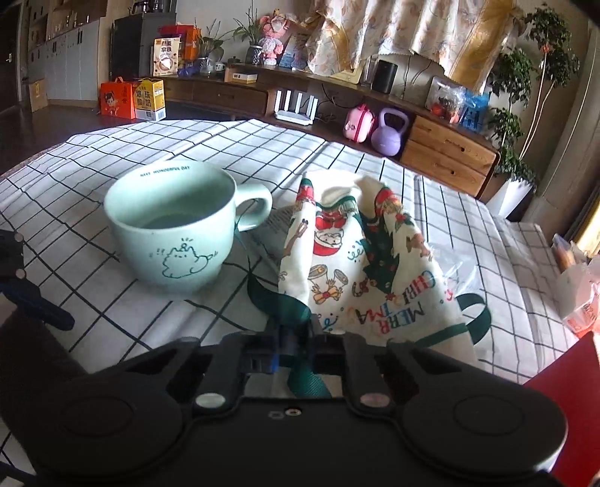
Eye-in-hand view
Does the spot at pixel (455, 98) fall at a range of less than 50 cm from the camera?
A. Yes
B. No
B
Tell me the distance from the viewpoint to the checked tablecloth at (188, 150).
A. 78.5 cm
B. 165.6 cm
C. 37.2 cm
C
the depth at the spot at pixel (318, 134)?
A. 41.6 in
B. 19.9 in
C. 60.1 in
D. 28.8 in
C
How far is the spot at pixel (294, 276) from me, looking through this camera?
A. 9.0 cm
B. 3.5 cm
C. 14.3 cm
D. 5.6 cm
C
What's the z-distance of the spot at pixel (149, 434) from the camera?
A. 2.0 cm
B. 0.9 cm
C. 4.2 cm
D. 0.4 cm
C
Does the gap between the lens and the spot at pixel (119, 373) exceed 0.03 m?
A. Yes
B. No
A
